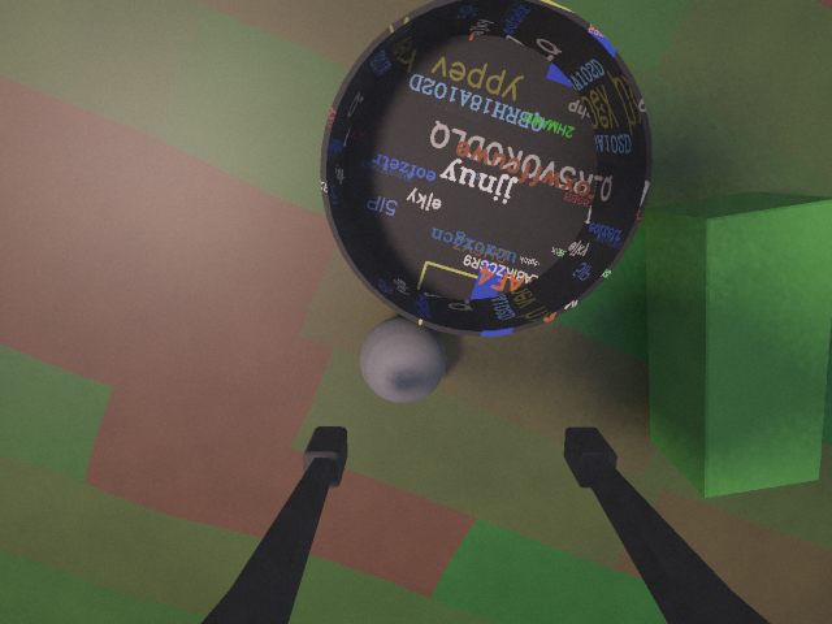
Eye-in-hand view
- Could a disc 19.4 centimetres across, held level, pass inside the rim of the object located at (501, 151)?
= No
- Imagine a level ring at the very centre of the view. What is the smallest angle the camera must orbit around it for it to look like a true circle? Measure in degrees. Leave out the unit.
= 16
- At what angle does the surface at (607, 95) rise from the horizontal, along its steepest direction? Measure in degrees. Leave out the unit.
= 86
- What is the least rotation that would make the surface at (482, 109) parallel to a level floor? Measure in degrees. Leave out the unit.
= 0
